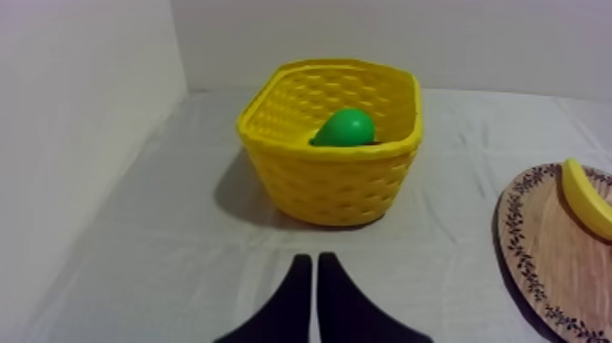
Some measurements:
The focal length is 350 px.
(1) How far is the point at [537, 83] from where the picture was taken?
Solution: 58.8cm.
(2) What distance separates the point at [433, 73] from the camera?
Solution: 62.5cm.
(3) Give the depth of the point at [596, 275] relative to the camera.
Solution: 26.1cm.
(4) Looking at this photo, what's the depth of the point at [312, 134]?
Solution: 51.0cm.
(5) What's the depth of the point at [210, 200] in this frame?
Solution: 43.7cm.
